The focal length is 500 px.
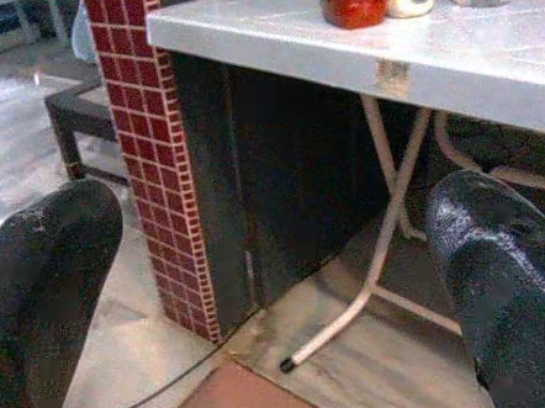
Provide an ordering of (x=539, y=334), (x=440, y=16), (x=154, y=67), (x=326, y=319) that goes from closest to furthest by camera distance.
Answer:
(x=539, y=334)
(x=440, y=16)
(x=154, y=67)
(x=326, y=319)

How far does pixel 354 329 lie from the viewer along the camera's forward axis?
3.582ft

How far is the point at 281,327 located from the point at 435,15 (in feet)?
2.459

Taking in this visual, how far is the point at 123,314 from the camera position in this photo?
115.3 centimetres

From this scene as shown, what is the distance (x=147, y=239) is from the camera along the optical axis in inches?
39.63

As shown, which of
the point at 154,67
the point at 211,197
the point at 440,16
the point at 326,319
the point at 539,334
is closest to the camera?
the point at 539,334

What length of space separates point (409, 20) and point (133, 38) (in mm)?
406

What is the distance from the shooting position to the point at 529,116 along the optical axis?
15.37 inches

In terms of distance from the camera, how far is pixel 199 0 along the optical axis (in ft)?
2.363

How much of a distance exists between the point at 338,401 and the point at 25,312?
0.968m

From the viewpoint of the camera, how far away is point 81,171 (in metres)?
1.324

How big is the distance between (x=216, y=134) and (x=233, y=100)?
6.6 cm

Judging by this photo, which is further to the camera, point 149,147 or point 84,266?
point 149,147

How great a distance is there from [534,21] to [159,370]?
88.4 cm

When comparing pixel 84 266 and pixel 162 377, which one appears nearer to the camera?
pixel 84 266

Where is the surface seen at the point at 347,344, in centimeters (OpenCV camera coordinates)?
(15.2, 28.8, 105.9)

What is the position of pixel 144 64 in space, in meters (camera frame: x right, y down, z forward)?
(-0.194, -0.212, 0.742)

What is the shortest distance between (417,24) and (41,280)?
1.720 ft

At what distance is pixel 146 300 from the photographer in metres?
1.193

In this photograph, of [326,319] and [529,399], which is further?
[326,319]

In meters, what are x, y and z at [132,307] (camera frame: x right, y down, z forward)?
(-0.329, 0.242, 1.171)

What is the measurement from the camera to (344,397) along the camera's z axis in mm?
959

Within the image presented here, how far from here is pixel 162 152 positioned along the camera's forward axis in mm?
827
